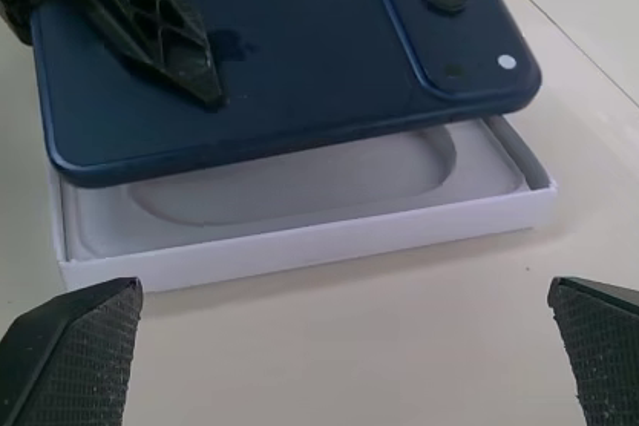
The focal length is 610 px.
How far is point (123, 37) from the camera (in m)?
0.172
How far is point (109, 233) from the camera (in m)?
0.204
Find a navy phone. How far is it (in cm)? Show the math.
Pixel: (344, 46)
Opposite edges: (42, 98), (508, 12)
Apparent span = sqrt((508 - 42)**2 + (98 - 12)**2) = 474 px
True span ~ 15.2 cm
Depth = focal length * true span / apparent span = 610 * 15.2 / 474 = 19.6 cm
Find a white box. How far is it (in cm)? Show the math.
Pixel: (463, 180)
Opposite edges: (53, 238), (549, 177)
Apparent span = sqrt((549 - 53)**2 + (238 - 177)**2) = 500 px
True span ~ 18.0 cm
Depth = focal length * true span / apparent span = 610 * 18.0 / 500 = 22.0 cm
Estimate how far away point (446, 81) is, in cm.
18.5
